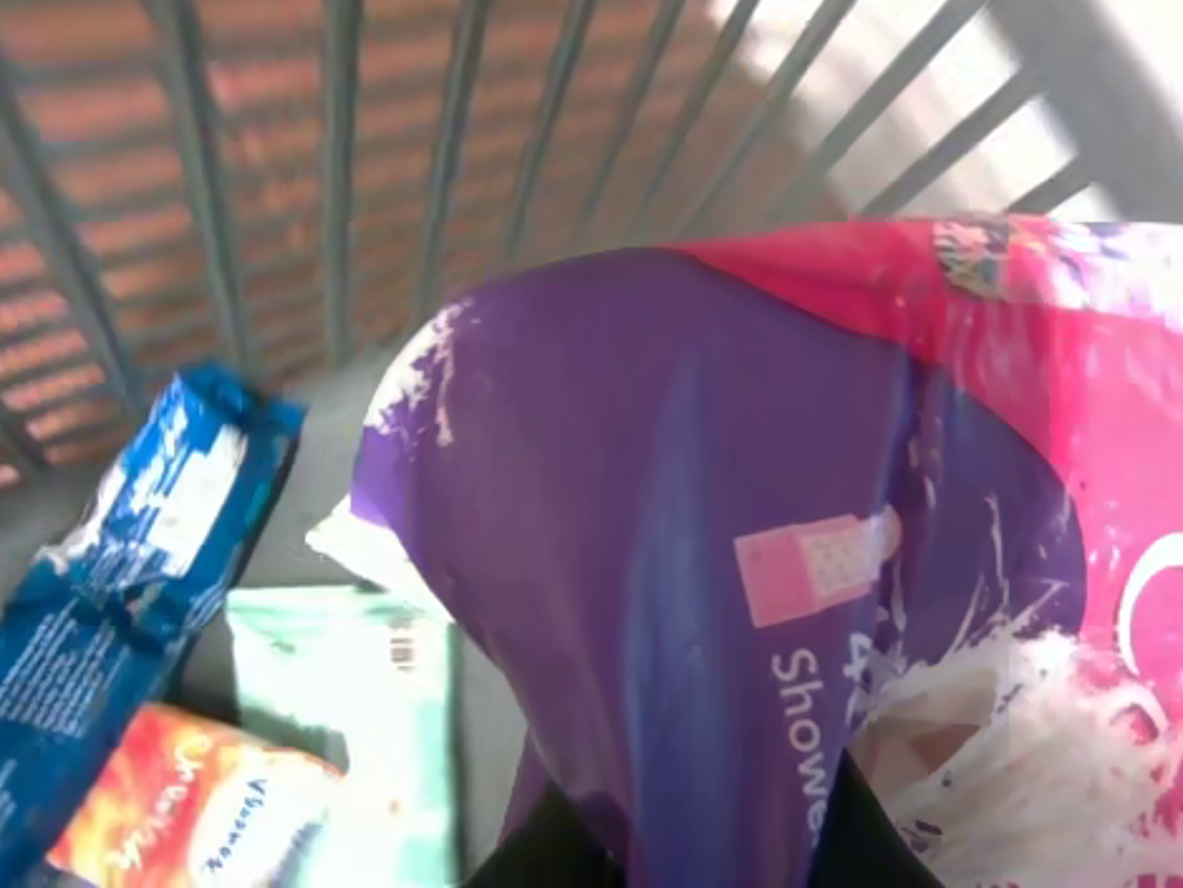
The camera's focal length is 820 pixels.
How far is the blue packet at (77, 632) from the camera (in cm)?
27.3
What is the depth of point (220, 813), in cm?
25.3
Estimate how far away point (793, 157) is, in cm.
33.1
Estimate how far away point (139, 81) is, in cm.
17.4
